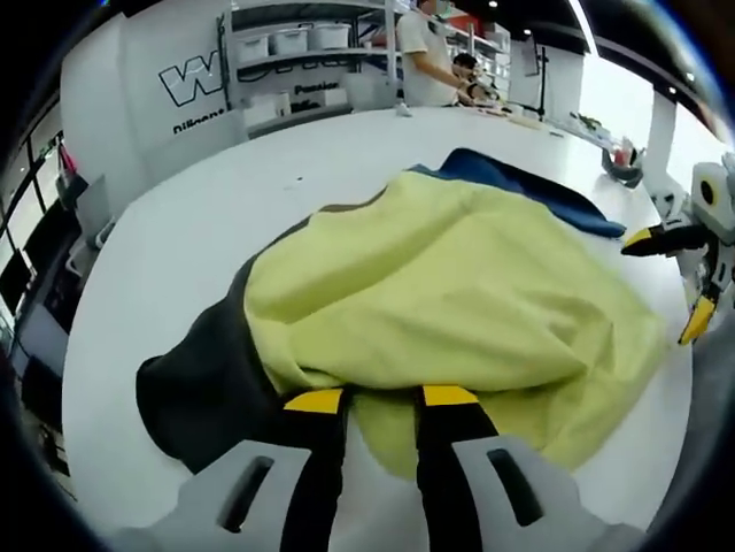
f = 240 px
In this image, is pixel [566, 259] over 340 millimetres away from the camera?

no

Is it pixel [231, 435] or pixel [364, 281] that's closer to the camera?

pixel [231, 435]

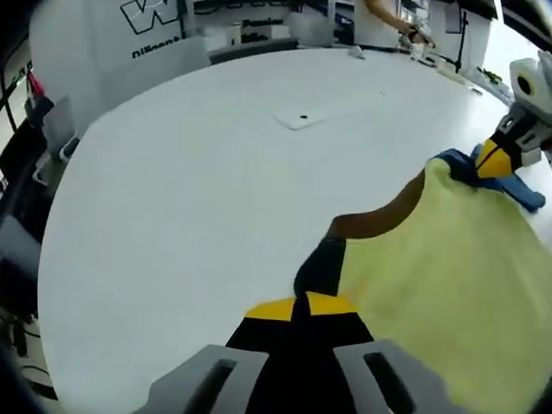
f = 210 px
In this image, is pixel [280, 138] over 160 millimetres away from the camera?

yes

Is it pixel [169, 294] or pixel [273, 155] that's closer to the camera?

pixel [169, 294]

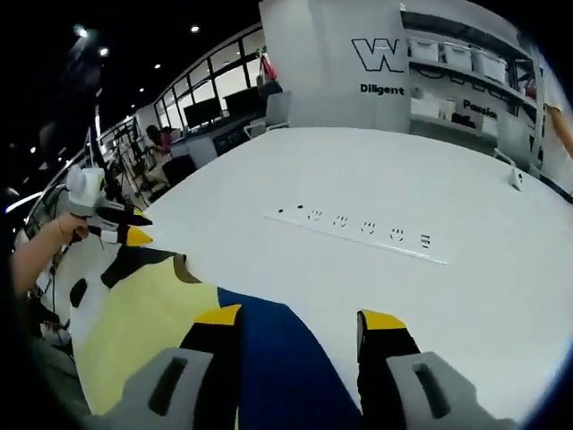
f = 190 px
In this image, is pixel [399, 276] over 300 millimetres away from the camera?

no

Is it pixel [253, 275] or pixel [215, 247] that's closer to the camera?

pixel [253, 275]

